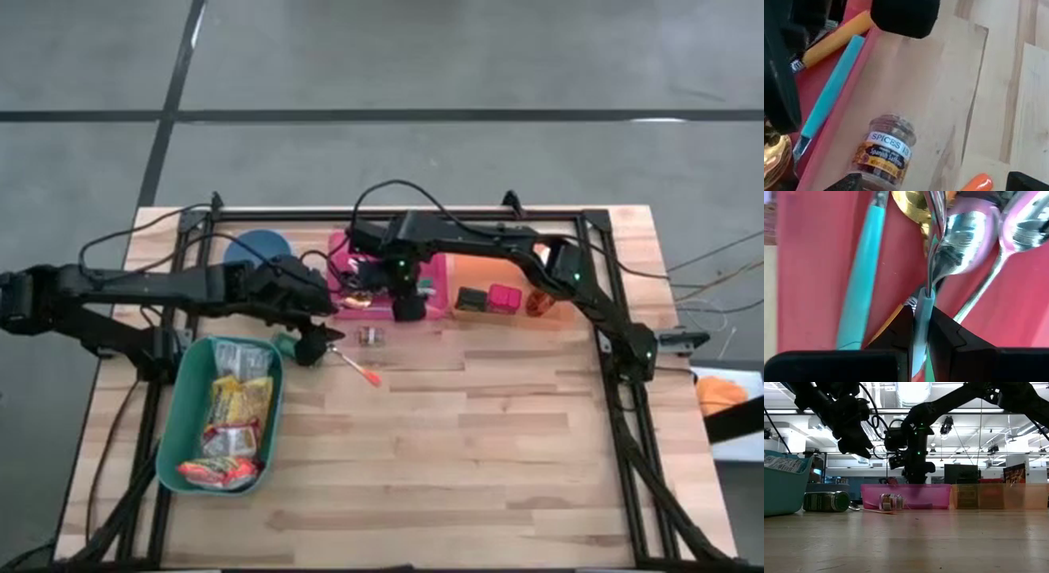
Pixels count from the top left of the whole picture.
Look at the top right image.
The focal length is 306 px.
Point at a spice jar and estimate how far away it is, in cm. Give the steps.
Position in the image: (884, 155)
Endpoints: (858, 145), (908, 165)
Apparent size = √((908 - 858)² + (165 - 145)²) = 54 px
Actual size ≈ 3.9 cm
Depth = focal length × actual size / apparent size = 306 × 3.9 / 54 = 22.1 cm
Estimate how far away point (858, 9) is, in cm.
31.5
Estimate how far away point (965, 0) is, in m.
0.357
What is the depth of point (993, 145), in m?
0.283
